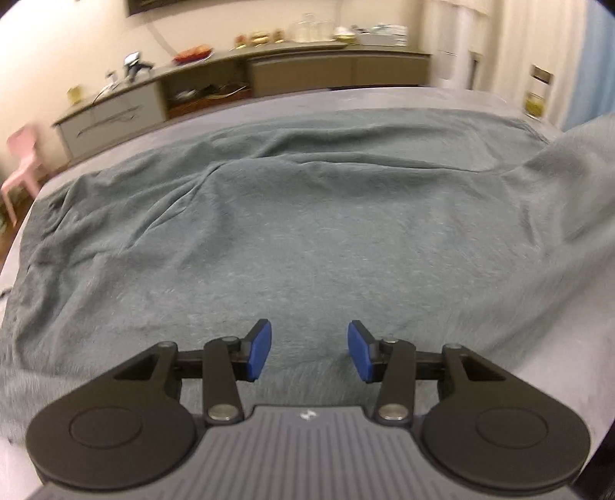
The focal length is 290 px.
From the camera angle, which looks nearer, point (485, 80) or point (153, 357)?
point (153, 357)

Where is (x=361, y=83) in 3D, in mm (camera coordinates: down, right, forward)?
(-1031, 299, 1388)

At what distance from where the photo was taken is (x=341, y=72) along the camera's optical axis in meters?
1.317

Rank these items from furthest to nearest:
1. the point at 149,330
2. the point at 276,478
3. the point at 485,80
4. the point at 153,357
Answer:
the point at 485,80, the point at 149,330, the point at 153,357, the point at 276,478

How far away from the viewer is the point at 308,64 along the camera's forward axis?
1238mm

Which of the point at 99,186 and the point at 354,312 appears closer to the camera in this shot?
the point at 354,312

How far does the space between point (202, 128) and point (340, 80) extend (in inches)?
48.92

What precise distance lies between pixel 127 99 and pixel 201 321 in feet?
4.926

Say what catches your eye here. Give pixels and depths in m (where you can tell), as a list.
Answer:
- large grey-green garment [300, 215]
- pale grey table [481, 100]
- pink chair [25, 162]
- long sideboard [238, 85]: 1.384 m

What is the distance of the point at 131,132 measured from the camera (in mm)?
1206

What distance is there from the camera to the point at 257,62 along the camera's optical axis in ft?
3.937

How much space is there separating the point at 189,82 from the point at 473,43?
1.809m

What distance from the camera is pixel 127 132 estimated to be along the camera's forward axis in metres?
1.198

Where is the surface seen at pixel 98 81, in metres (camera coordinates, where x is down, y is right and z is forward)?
(-1.119, -1.299, 1.125)

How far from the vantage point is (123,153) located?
0.429 meters

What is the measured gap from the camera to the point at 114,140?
3.925 ft

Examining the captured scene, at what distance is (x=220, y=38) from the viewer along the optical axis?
4.072ft

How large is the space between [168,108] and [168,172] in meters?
1.343
